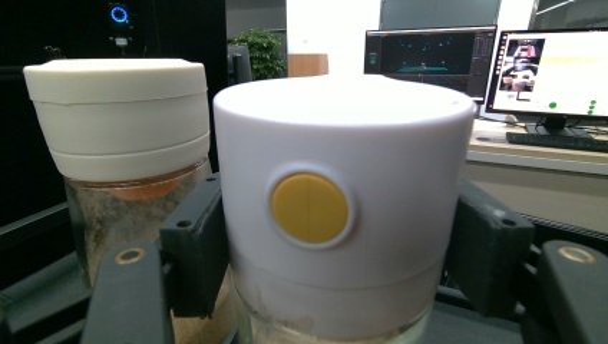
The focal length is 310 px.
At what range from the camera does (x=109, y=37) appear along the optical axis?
1.253 meters

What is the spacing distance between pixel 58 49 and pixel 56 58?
0.032 m

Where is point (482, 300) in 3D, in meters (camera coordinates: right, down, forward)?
(0.043, 0.031, 0.075)

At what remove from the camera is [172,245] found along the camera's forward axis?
72mm

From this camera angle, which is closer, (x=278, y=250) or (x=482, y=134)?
(x=278, y=250)

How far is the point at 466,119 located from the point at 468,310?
19.8 cm

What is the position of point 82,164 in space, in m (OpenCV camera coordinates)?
(-0.073, -0.003, 0.103)

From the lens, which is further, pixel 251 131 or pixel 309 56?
pixel 309 56

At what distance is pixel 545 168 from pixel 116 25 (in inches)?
70.74

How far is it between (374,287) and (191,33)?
149.7 centimetres

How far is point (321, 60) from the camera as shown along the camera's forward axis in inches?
146.05

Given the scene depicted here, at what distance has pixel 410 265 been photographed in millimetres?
69

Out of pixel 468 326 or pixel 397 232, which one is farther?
pixel 468 326

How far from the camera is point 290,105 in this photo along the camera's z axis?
0.212 ft

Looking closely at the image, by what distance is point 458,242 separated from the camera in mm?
83

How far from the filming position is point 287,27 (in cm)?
375.7

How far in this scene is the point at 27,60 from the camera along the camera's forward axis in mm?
1022

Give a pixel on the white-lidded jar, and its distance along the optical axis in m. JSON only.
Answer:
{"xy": [337, 215], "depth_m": 0.061}
